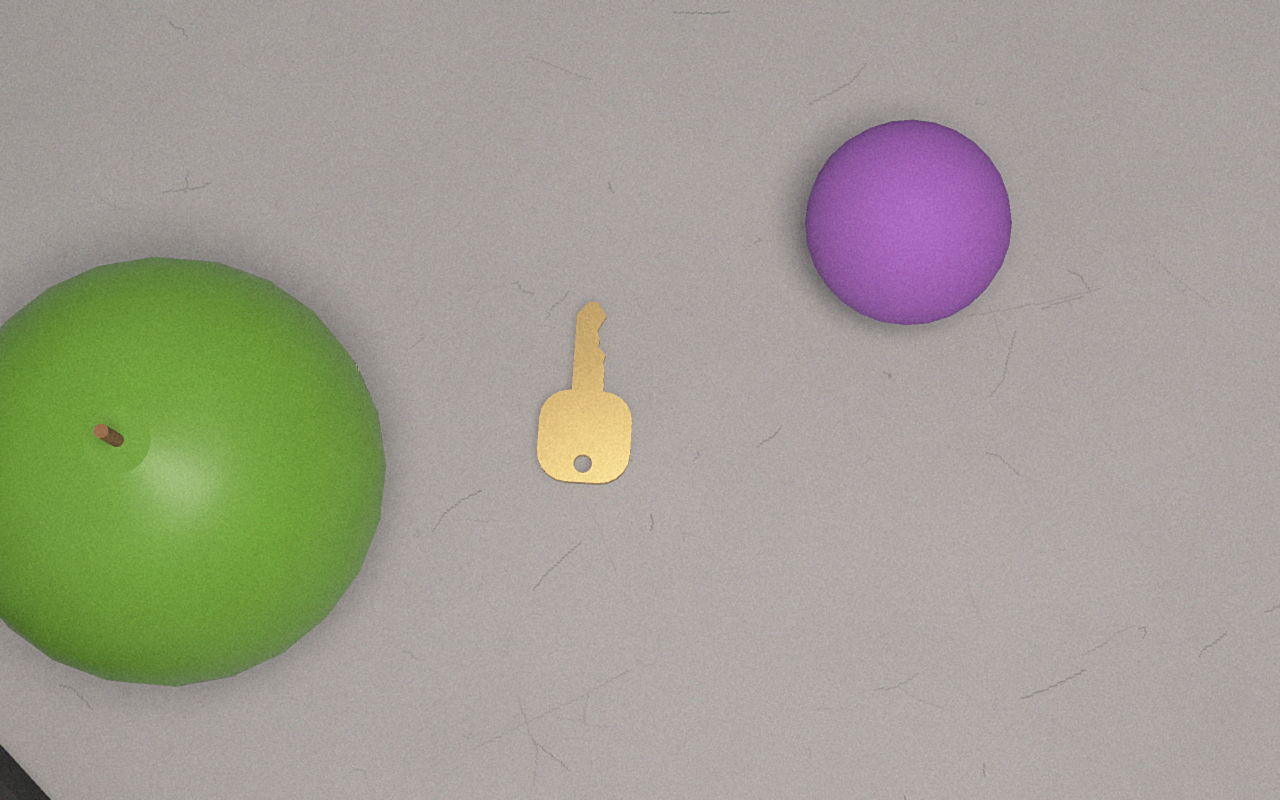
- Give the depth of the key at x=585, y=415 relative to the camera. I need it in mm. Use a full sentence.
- The key at x=585, y=415 appears at a camera distance of 414mm.
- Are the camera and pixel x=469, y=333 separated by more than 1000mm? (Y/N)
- N
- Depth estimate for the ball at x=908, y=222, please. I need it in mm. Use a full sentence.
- In this image, the depth of the ball at x=908, y=222 is roughly 381mm.
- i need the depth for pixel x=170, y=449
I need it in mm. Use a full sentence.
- In this image, the depth of pixel x=170, y=449 is roughly 339mm.
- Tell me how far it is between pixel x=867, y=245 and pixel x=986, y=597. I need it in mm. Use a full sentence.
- Taking depth into account, pixel x=867, y=245 and pixel x=986, y=597 are 82mm apart.
